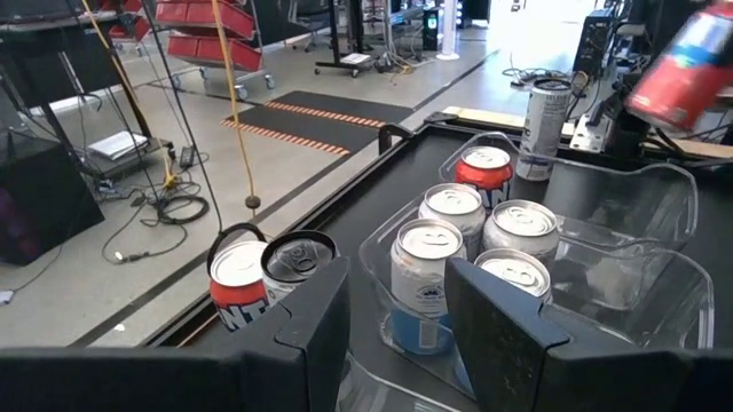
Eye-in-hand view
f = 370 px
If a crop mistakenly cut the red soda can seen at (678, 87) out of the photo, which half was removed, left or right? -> right
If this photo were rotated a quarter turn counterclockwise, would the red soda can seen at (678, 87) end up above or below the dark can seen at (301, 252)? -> above
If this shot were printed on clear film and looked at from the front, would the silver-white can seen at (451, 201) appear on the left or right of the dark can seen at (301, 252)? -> right
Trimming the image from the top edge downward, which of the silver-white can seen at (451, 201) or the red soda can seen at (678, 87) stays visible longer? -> the silver-white can
